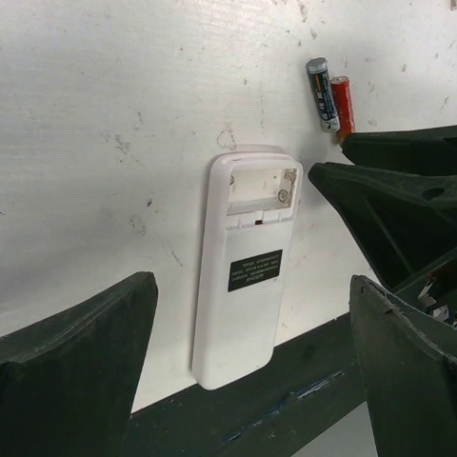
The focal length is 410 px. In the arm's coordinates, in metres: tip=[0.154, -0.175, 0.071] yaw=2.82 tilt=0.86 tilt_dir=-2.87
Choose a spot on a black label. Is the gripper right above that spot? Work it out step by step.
Black label: at (255, 268)
Where the gripper would land: (160, 225)
Offset right in the image ≈ 0.043 m
Offset up in the image ≈ -0.033 m
Image right, in the arm's axes = (cos(yaw), sin(yaw)) = (cos(2.82), sin(2.82)) = (-0.949, 0.316)
Image up, in the arm's axes = (-sin(yaw), cos(yaw)) = (-0.316, -0.949)
Move = offset right * image right + offset up * image up = 0.043 * (-0.949, 0.316) + (-0.033) * (-0.316, -0.949) = (-0.030, 0.045) m
Target = tip + move = (0.154, -0.175) + (-0.030, 0.045) = (0.124, -0.130) m
Distance to move = sqrt((-0.030)^2 + 0.045^2) = 0.054 m
Lined up (within 0.02 m)? 0.054 >= 0.02, so no
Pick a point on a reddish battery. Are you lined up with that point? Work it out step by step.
Reddish battery: at (340, 83)
Where the gripper would land: (160, 225)
Offset right in the image ≈ 0.113 m
Offset up in the image ≈ 0.056 m
Image right, in the arm's axes = (cos(yaw), sin(yaw)) = (cos(2.82), sin(2.82)) = (-0.949, 0.316)
Image up, in the arm's axes = (-sin(yaw), cos(yaw)) = (-0.316, -0.949)
Move = offset right * image right + offset up * image up = 0.113 * (-0.949, 0.316) + 0.056 * (-0.316, -0.949) = (-0.125, -0.017) m
Target = tip + move = (0.154, -0.175) + (-0.125, -0.017) = (0.029, -0.192) m
Distance to move = sqrt((-0.125)^2 + (-0.017)^2) = 0.126 m
Lined up (within 0.02 m)? 0.126 >= 0.02, so no
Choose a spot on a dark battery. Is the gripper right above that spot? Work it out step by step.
Dark battery: at (317, 66)
Where the gripper would land: (160, 225)
Offset right in the image ≈ 0.094 m
Offset up in the image ≈ 0.065 m
Image right, in the arm's axes = (cos(yaw), sin(yaw)) = (cos(2.82), sin(2.82)) = (-0.949, 0.316)
Image up, in the arm's axes = (-sin(yaw), cos(yaw)) = (-0.316, -0.949)
Move = offset right * image right + offset up * image up = 0.094 * (-0.949, 0.316) + 0.065 * (-0.316, -0.949) = (-0.110, -0.032) m
Target = tip + move = (0.154, -0.175) + (-0.110, -0.032) = (0.044, -0.207) m
Distance to move = sqrt((-0.110)^2 + (-0.032)^2) = 0.115 m
Lined up (within 0.02 m)? 0.115 >= 0.02, so no
